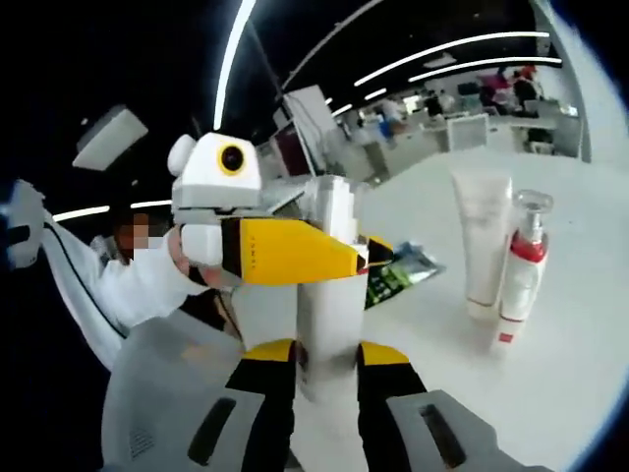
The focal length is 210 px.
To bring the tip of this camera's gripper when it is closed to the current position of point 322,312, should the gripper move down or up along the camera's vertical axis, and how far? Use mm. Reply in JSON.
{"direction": "up", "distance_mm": 25}

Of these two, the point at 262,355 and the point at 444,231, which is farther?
the point at 444,231

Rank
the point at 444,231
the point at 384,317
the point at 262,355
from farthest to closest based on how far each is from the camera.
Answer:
the point at 444,231
the point at 384,317
the point at 262,355

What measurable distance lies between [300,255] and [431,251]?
0.342 meters

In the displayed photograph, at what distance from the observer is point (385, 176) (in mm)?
3220

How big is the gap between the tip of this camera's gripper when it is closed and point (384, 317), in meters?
0.181

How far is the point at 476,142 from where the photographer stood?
1.277 m

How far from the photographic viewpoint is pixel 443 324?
0.230 m

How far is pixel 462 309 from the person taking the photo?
23.2 cm

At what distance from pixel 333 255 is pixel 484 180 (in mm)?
150

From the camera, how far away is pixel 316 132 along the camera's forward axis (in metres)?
3.806

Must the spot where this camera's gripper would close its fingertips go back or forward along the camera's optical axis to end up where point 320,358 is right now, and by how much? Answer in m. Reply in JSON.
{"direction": "back", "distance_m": 0.036}

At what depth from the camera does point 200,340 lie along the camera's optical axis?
0.937ft

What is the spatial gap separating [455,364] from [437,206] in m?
0.419

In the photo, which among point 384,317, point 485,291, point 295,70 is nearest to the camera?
point 485,291

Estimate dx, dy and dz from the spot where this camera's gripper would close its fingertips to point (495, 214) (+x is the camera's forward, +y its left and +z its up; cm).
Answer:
(1.0, -13.6, 8.3)

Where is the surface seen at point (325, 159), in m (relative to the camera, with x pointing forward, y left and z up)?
(3.743, 0.036, 1.647)

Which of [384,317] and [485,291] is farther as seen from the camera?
[384,317]

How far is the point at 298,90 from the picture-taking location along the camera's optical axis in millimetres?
3357

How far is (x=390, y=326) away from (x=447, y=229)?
256 millimetres

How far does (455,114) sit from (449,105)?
197mm

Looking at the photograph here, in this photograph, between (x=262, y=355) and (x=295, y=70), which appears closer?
(x=262, y=355)

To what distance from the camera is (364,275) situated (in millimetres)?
98

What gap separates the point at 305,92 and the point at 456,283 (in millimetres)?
4536

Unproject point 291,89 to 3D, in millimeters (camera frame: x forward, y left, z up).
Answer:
(3400, 754, 3246)

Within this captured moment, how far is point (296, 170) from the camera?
808 mm

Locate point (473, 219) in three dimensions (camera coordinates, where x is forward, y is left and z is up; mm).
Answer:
(159, -135, 25)
